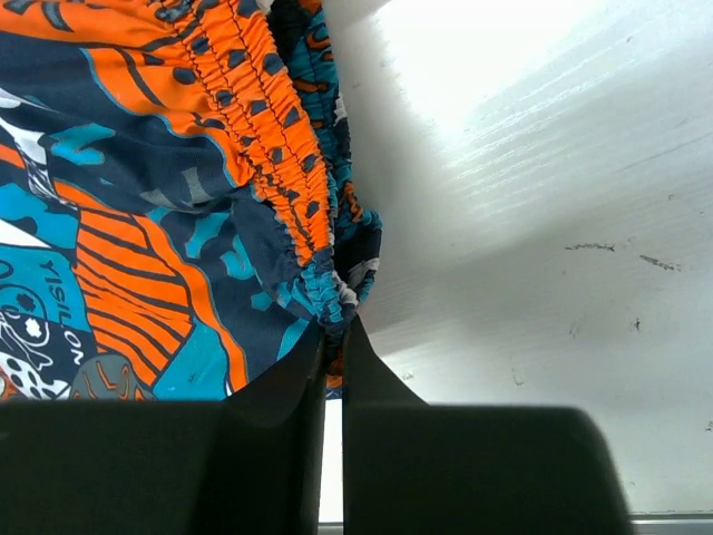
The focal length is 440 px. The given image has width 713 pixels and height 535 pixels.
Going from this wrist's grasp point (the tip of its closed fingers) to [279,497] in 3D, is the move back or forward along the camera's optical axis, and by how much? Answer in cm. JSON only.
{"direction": "back", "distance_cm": 9.2}

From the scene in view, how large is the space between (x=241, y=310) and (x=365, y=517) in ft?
0.581

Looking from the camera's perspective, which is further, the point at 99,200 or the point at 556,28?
the point at 99,200

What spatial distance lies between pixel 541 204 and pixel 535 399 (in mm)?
92

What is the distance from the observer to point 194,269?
0.646 ft

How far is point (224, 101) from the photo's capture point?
0.129 meters

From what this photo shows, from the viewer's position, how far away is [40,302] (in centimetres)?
25.5

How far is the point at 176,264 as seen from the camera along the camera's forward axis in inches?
7.85

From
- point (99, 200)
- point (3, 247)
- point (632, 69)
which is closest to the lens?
point (632, 69)

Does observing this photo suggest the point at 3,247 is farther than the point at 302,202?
Yes

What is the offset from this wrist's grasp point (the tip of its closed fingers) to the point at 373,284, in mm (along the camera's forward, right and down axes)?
(44, 14, -12)

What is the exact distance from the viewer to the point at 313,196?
12.9 centimetres

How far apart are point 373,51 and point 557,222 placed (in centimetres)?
8.6

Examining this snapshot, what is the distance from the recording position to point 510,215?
157mm

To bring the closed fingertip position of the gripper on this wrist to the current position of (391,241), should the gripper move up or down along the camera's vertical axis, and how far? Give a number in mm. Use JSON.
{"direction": "up", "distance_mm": 30}

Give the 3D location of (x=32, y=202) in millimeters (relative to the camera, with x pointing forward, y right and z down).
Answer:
(211, -159, -35)

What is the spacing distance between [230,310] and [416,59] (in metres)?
0.130

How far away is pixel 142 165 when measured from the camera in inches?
6.29

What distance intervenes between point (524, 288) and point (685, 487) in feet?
0.395

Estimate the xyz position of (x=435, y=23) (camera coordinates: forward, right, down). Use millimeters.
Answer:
(135, 24, -78)

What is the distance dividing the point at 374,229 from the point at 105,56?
106mm

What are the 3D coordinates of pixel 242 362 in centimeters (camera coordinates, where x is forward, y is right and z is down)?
(21.1, -5.6, 4.3)

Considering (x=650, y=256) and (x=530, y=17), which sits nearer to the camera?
(x=530, y=17)

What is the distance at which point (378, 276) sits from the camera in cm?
19.0

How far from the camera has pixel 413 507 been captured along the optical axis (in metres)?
0.029

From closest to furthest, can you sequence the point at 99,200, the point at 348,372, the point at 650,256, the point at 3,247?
the point at 348,372 < the point at 650,256 < the point at 99,200 < the point at 3,247

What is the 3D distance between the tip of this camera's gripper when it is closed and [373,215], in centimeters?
4.2
